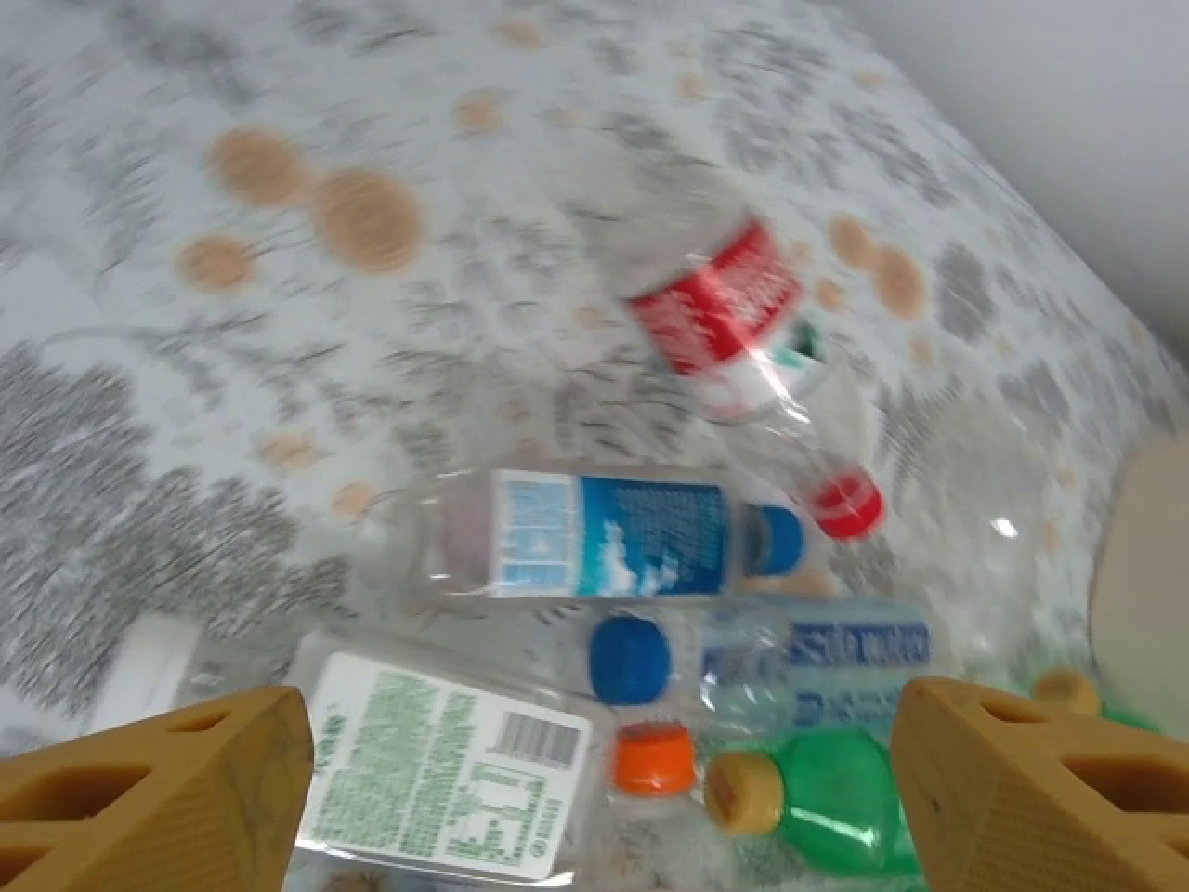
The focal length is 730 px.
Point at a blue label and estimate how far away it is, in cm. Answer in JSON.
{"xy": [580, 537], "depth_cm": 23.7}
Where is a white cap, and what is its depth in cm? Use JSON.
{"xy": [158, 645], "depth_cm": 21.1}
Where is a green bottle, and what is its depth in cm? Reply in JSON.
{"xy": [820, 790], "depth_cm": 29.2}
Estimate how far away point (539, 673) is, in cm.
28.7
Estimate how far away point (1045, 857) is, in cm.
6.4
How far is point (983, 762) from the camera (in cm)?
7.3
